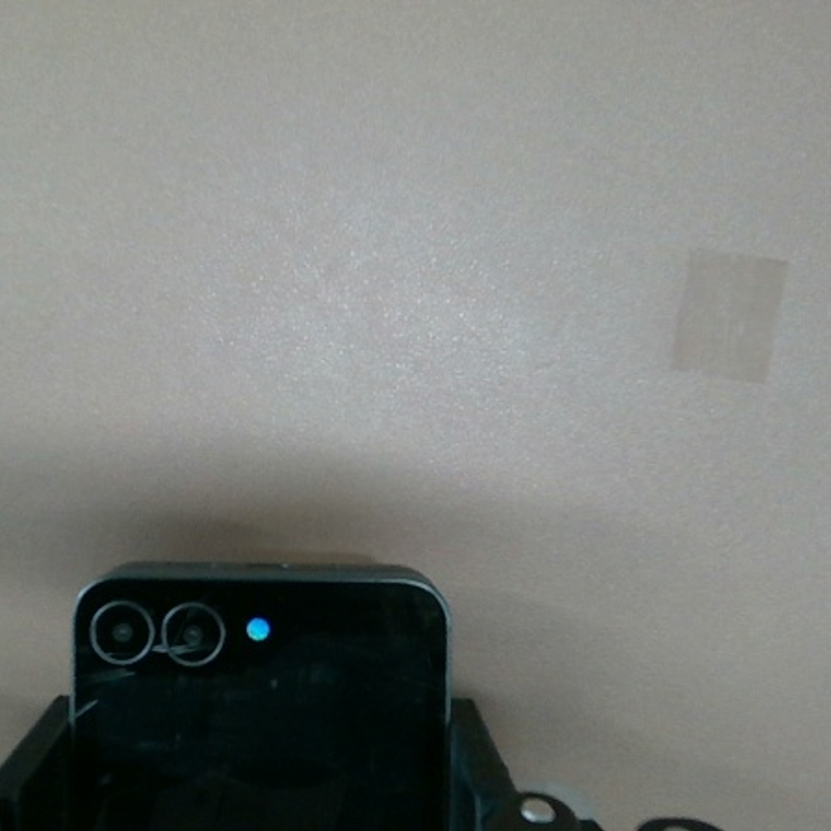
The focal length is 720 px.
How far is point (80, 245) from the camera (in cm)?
17.5
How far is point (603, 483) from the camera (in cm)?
17.4
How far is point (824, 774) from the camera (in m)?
0.18
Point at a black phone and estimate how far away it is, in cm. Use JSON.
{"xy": [260, 705], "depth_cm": 13.2}
